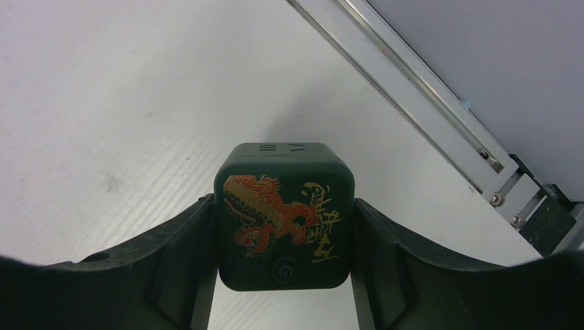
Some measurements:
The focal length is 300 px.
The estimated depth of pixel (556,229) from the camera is 26.9 centimetres.
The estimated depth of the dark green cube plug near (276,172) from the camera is 11.4 centimetres.
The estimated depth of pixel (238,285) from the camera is 11.8 centimetres.
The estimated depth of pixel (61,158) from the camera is 20.0 centimetres.
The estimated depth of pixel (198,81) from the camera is 21.2 centimetres.
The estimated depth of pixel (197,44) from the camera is 21.1 centimetres.
